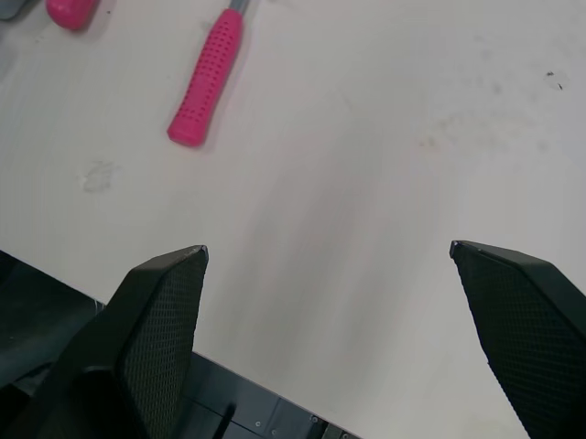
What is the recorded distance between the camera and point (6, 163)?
0.785 feet

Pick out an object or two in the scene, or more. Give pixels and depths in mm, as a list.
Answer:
- hammer handle [206, 82]: 241 mm

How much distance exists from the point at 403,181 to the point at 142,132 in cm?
18.2

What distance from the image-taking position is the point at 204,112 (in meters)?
0.24

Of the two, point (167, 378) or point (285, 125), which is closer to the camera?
point (167, 378)

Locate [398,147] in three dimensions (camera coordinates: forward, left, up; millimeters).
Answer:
(248, -71, 51)

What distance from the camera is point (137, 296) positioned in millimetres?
68

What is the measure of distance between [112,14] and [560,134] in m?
0.34

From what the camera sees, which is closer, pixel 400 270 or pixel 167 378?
pixel 167 378

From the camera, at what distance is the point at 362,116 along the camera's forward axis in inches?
9.92

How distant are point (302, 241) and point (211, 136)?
0.10m

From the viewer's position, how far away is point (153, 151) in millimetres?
243

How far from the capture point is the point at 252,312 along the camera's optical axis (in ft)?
0.73

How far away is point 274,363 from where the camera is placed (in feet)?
0.71

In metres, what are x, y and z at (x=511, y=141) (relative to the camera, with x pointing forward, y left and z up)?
(0.252, -0.153, 0.057)

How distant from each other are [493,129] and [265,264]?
186mm

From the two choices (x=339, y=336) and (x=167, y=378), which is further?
(x=339, y=336)

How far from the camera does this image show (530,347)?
7.0 centimetres
